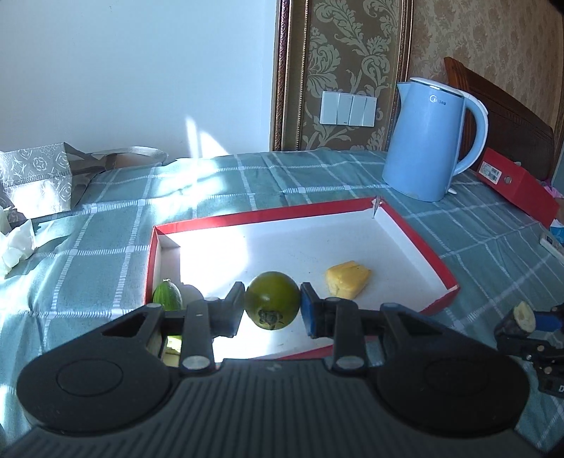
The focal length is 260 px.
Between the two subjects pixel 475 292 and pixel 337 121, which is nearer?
pixel 475 292

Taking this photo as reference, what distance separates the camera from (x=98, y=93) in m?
0.503

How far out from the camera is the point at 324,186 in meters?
0.460

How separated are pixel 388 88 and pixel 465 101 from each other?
1.046 feet

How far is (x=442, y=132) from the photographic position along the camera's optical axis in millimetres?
395

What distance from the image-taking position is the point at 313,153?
1.992ft

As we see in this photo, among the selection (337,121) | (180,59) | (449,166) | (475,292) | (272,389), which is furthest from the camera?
(337,121)

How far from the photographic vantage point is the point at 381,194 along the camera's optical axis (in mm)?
462

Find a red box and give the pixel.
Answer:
(510, 179)

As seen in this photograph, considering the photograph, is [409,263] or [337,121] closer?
[409,263]

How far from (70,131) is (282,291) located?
0.741 m

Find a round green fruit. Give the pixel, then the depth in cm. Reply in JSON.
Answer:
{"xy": [272, 299], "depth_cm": 13.7}

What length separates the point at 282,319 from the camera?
138 mm

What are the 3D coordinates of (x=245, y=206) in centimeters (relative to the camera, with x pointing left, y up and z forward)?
(4.2, 2.6, 39.7)

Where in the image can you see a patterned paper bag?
[38, 175]

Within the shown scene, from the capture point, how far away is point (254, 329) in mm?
227

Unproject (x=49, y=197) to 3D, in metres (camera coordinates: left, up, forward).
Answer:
(0.384, 0.046, 0.326)

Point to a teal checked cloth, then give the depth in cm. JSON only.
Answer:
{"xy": [246, 179], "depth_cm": 47.2}

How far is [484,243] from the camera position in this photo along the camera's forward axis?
0.349m

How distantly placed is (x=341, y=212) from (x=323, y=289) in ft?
0.437

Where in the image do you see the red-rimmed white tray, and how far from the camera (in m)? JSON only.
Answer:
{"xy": [387, 246], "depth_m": 0.330}

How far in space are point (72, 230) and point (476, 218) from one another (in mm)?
735

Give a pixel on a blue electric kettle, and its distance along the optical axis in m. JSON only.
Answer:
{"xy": [427, 140], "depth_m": 0.413}
